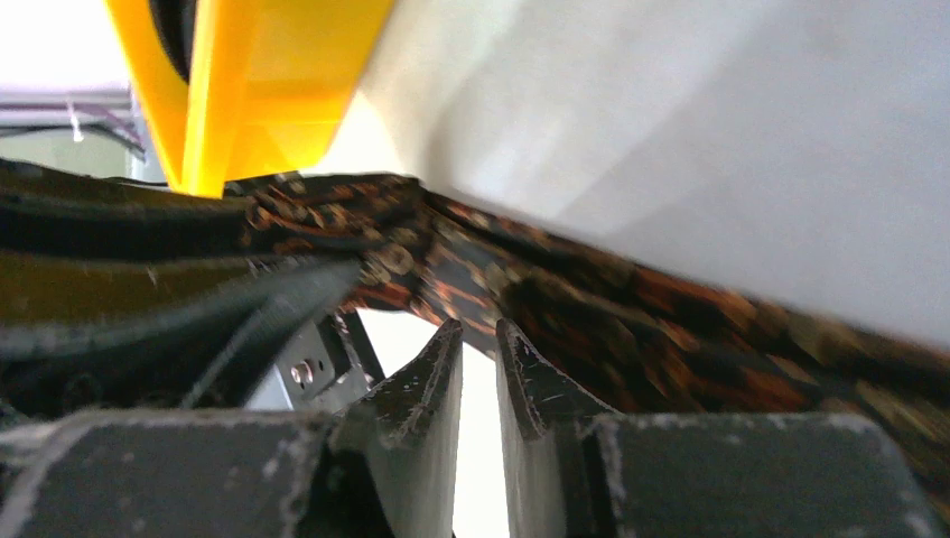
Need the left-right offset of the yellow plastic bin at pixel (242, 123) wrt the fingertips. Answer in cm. Left 8 centimeters
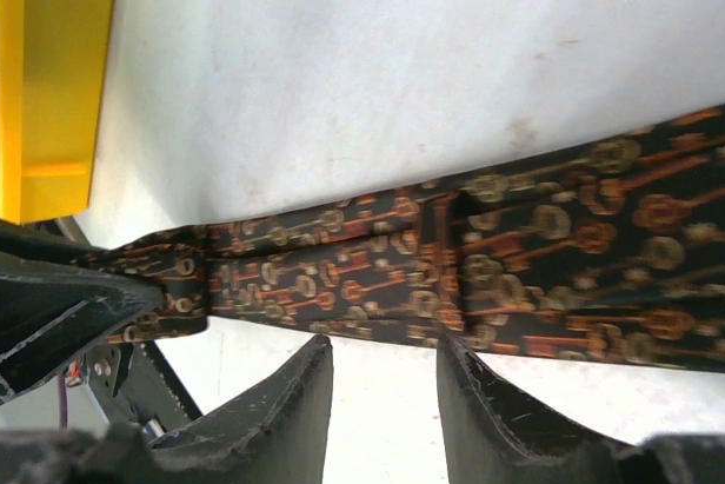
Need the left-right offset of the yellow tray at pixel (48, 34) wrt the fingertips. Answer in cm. Left 19 centimeters
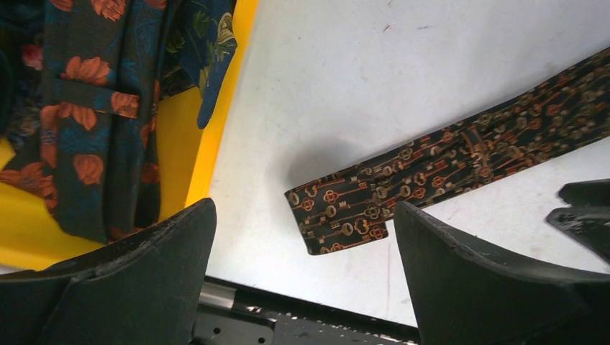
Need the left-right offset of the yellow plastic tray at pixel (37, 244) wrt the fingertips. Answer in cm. Left 17 centimeters
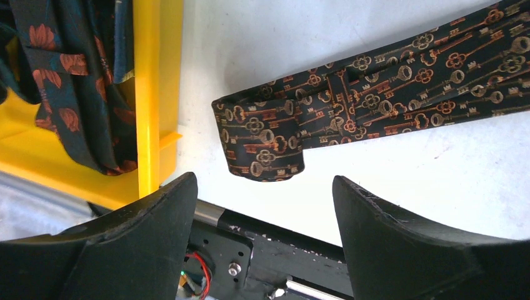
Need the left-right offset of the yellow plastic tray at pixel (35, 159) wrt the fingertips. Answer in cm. Left 22 centimeters
